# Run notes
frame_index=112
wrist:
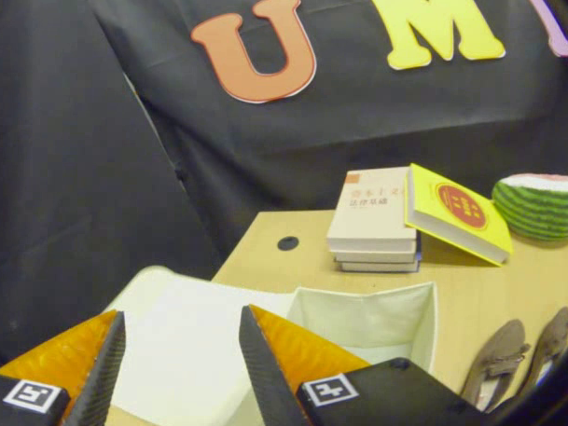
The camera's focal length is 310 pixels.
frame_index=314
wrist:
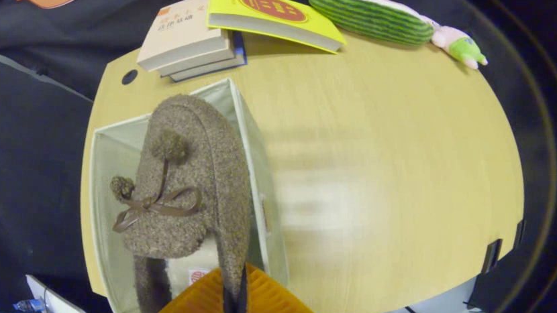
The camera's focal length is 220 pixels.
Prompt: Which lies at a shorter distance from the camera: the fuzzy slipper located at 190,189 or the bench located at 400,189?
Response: The fuzzy slipper

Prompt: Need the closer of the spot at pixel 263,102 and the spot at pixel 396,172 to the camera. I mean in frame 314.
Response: The spot at pixel 396,172

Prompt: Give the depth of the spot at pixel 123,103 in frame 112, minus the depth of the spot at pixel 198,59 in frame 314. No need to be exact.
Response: 44 cm

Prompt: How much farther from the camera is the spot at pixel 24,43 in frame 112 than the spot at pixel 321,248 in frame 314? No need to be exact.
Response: 20 cm

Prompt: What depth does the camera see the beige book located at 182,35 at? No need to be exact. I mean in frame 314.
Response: Approximately 32 cm

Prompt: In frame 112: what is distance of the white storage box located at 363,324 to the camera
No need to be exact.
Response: Approximately 41 cm

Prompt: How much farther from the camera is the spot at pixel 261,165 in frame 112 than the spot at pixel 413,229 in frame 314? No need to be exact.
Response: 58 cm

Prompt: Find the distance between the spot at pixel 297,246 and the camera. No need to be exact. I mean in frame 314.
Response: Approximately 31 cm

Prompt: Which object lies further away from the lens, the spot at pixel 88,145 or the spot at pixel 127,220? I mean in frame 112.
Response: The spot at pixel 127,220

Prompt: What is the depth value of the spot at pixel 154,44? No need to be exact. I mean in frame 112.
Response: Approximately 71 cm

